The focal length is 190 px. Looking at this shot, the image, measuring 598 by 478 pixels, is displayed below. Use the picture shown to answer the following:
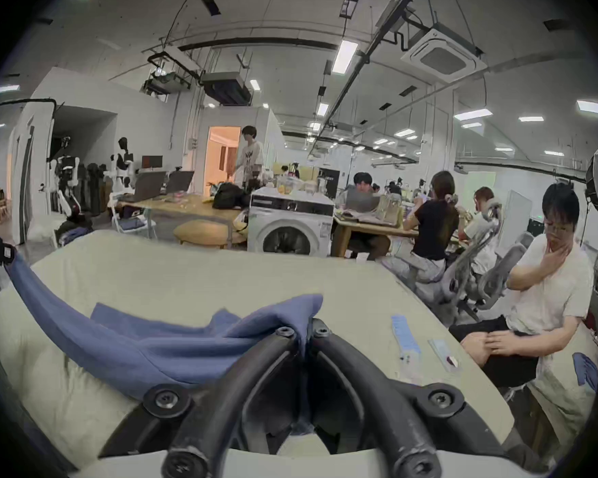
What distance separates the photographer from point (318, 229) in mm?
1343

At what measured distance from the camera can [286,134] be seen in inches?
287.88

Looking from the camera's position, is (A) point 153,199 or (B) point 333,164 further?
(B) point 333,164

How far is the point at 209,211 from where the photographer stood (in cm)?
110.7

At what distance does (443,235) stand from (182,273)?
156.6 cm

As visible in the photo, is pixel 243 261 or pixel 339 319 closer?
pixel 339 319

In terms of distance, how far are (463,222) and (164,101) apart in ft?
24.313

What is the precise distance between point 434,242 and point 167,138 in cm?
671.8

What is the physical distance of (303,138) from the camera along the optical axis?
7403mm

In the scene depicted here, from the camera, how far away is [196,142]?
16.921ft

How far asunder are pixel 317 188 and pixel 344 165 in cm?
677.7

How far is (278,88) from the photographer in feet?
20.377

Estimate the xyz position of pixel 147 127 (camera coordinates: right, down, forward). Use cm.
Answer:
(-410.6, -298.1, 361.4)

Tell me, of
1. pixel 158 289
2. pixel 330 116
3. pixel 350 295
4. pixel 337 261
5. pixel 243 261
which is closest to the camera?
pixel 158 289

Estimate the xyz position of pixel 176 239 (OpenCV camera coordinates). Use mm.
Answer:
(-1044, 8, 1445)

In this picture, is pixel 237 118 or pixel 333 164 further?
pixel 333 164

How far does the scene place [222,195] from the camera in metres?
1.190

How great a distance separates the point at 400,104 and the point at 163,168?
916.4cm

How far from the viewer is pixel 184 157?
4.904 meters

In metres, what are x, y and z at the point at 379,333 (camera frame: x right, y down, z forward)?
(0.261, 0.306, 0.546)

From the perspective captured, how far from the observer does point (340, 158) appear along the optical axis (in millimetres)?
7473

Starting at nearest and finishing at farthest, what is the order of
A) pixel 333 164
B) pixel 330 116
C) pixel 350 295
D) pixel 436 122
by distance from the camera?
pixel 350 295, pixel 436 122, pixel 330 116, pixel 333 164

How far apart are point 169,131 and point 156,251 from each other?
19.278ft
